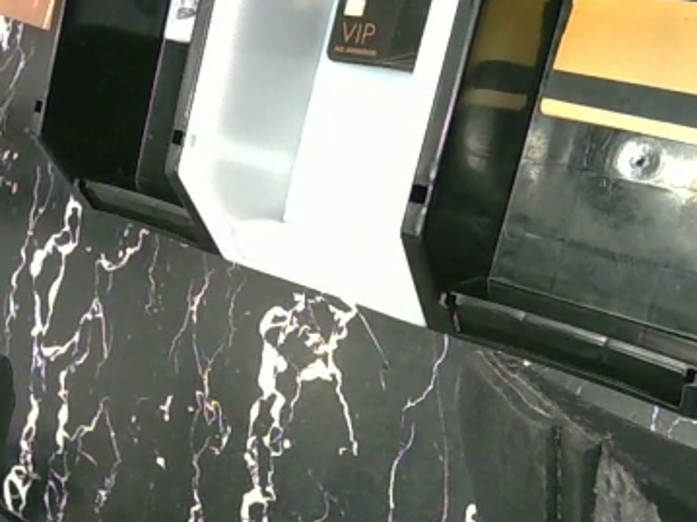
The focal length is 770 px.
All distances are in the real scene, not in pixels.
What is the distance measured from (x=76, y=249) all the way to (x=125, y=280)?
54 millimetres

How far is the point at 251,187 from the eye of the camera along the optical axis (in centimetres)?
39.0

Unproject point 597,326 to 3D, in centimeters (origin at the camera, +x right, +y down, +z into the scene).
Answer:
(9.4, 2.5, 29.9)

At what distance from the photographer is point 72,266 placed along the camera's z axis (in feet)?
1.68

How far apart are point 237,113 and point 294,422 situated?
0.17 metres

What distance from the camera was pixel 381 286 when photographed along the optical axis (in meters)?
0.34

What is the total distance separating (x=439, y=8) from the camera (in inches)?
11.46

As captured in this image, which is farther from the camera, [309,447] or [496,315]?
[309,447]

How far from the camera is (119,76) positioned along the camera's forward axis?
0.45m

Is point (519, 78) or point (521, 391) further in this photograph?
point (519, 78)

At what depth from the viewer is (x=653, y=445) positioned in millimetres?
97

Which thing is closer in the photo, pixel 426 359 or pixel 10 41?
pixel 426 359

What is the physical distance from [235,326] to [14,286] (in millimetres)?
214

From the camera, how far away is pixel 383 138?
15.25 inches

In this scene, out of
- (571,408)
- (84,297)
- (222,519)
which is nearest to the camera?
(571,408)

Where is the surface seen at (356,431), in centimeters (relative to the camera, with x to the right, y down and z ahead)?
(0.4, 8.7, 39.1)

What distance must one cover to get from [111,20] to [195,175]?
0.466 feet

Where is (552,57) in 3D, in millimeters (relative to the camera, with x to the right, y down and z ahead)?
(87, -88, 341)

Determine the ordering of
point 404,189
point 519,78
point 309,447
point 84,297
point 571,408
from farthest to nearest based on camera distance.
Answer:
1. point 84,297
2. point 309,447
3. point 519,78
4. point 404,189
5. point 571,408

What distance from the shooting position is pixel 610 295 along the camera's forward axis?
1.081 ft

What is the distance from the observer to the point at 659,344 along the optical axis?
0.967 ft

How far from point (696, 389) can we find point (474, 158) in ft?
0.38

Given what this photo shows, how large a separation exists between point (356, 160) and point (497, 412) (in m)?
0.28
